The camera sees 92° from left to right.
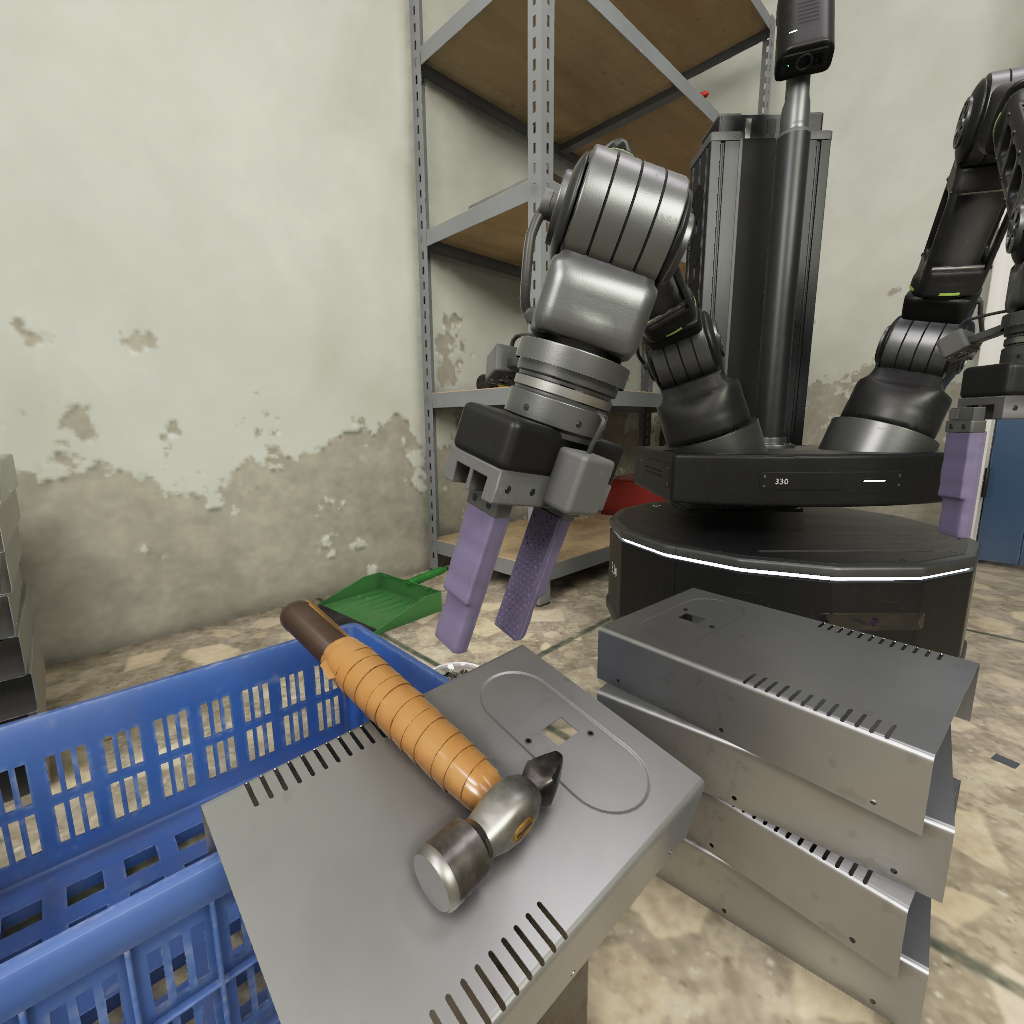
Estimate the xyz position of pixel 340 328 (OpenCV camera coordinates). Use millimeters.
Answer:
(-425, -455, 1222)

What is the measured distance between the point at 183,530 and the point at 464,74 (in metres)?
1.372

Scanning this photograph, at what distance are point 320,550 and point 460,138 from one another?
1214 millimetres

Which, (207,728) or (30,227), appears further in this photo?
(30,227)

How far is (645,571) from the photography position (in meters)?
0.824

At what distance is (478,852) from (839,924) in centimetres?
30.8

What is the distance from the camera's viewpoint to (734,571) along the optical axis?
702 mm

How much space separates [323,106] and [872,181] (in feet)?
5.798

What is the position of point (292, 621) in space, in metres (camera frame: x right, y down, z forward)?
(-0.194, 0.097, 0.436)

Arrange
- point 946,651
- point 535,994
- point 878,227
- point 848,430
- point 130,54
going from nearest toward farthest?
point 535,994
point 946,651
point 848,430
point 130,54
point 878,227

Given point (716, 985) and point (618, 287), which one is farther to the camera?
point (716, 985)

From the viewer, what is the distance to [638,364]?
7.123ft

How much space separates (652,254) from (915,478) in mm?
737

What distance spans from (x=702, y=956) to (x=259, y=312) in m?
1.278

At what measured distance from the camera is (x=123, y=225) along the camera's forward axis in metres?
0.914

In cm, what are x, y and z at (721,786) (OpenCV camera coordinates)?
(18.1, 23.7, 42.6)

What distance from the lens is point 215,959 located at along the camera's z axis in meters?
0.319

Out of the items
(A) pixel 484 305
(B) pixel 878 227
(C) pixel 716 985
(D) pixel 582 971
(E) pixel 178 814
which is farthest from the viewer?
(B) pixel 878 227

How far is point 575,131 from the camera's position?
159.1 cm

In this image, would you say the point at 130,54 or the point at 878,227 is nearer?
the point at 130,54

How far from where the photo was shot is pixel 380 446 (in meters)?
1.338

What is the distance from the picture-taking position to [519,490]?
280mm

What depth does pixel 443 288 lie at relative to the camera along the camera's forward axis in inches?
55.84
